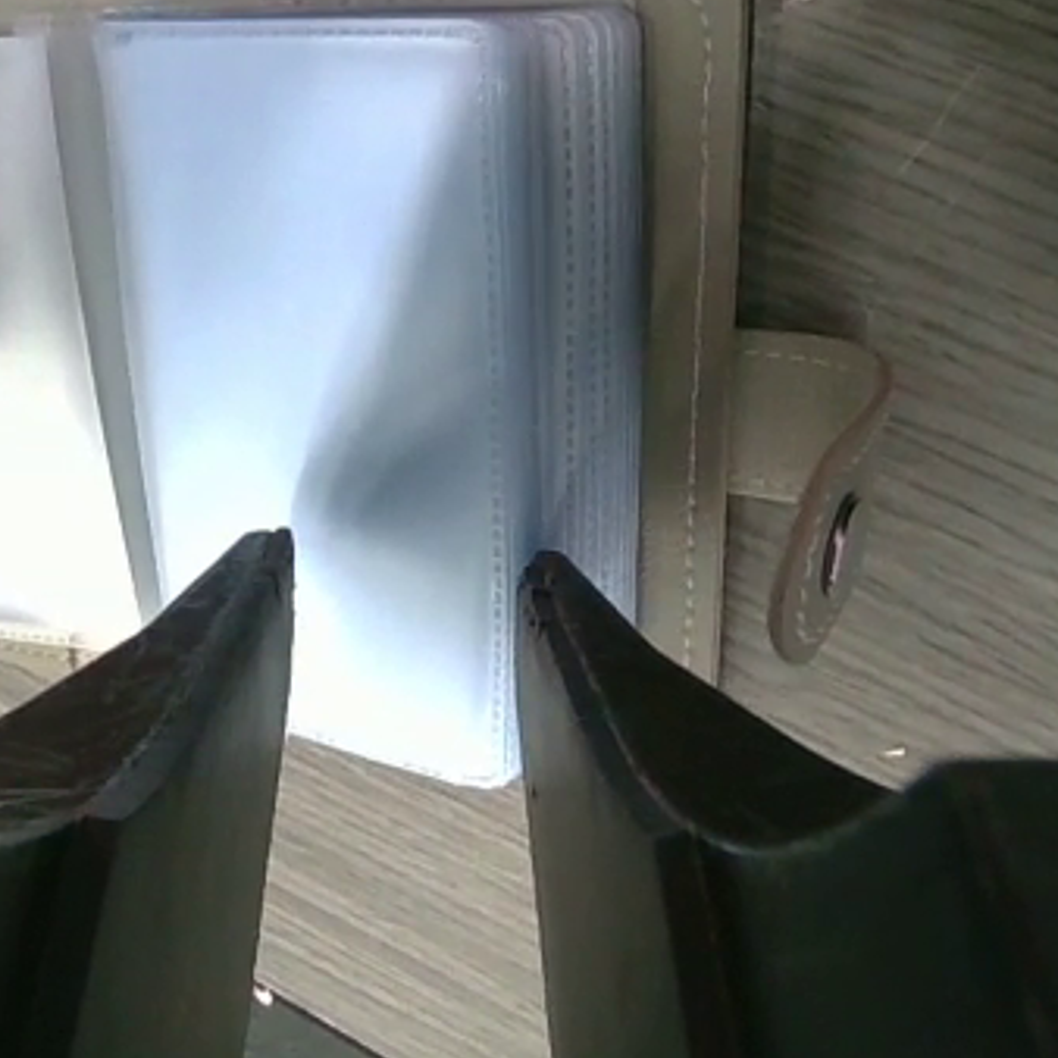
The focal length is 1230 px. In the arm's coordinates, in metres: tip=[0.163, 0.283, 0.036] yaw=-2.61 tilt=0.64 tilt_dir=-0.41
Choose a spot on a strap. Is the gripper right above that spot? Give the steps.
Strap: pixel (809, 408)
Where the gripper would land: (410, 560)
Error right in the image ≈ 0.043 m
Error up in the image ≈ 0.020 m
Image right, in the arm's axes = (cos(yaw), sin(yaw)) = (cos(-2.61), sin(-2.61)) = (-0.862, -0.507)
Image up, in the arm's axes = (-sin(yaw), cos(yaw)) = (0.507, -0.862)
Move = error right * image right + error up * image up = 0.043 * (-0.862, -0.507) + 0.020 * (0.507, -0.862) = (-0.027, -0.039) m
New position = tip + move = (0.163, 0.283) + (-0.027, -0.039) = (0.136, 0.244) m
Distance to move = sqrt((-0.027)^2 + (-0.039)^2) = 0.047 m
Lined up (within 0.02 m)? 0.047 >= 0.02, so no
